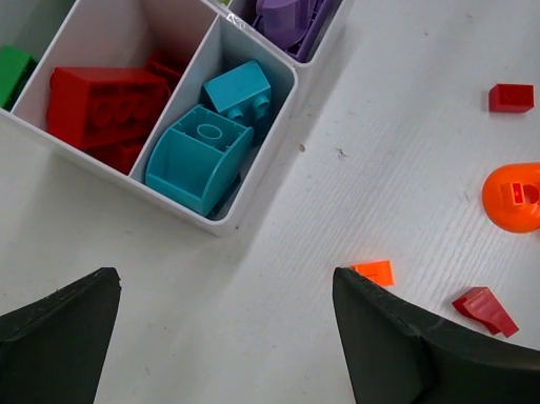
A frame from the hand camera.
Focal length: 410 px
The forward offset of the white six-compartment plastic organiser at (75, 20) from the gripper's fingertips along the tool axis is 10 cm.
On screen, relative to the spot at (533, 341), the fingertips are higher.
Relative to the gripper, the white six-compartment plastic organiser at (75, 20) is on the left.
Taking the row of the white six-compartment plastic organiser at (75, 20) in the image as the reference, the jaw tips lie below it.
